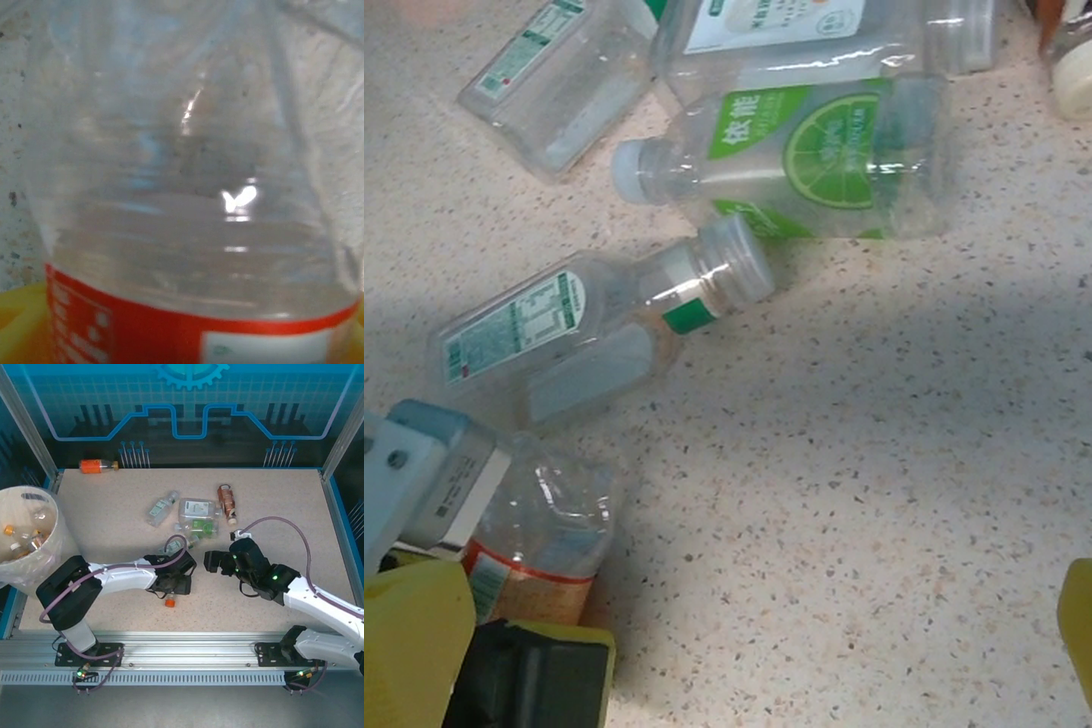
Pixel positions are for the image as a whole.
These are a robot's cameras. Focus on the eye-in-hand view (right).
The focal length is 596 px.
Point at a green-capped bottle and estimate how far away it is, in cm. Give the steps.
Position in the image: (593, 326)
Edge pixels: (470, 392), (755, 239)
Span in pixels = sqrt((755 - 470)**2 + (392 - 239)**2) = 323 px
True span ~ 13.9 cm
Distance from the camera = focal length * true span / span in pixels = 596 * 13.9 / 323 = 25.6 cm
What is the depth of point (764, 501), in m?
0.252
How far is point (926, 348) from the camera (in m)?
0.250
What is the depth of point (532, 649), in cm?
18.5
